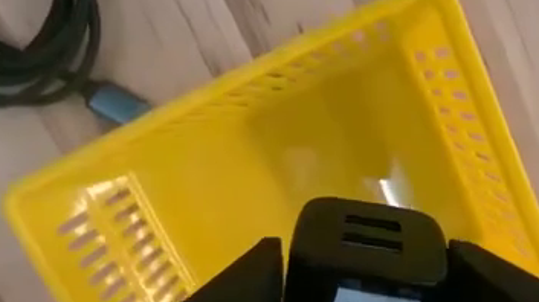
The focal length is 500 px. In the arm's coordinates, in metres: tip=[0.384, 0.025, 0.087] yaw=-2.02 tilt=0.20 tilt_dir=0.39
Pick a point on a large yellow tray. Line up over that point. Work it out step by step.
Large yellow tray: pixel (355, 116)
Going straight down, the gripper lands at: (368, 257)
Error right in the picture ≈ -0.012 m
Error up in the picture ≈ 0.021 m
Picture right, in the arm's axes = (cos(yaw), sin(yaw)) = (cos(-2.02), sin(-2.02)) = (-0.434, -0.901)
Picture up, in the arm's axes = (-sin(yaw), cos(yaw)) = (0.901, -0.434)
Move = error right · picture right + error up · picture up = -0.012 · (-0.434, -0.901) + 0.021 · (0.901, -0.434) = (0.024, 0.002) m
New position = tip + move = (0.384, 0.025) + (0.024, 0.002) = (0.408, 0.027) m
Length of the move = √(0.024² + 0.002²) = 0.024 m
Already lined up (within 0.02 m)? 0.024 ≥ 0.02, so no
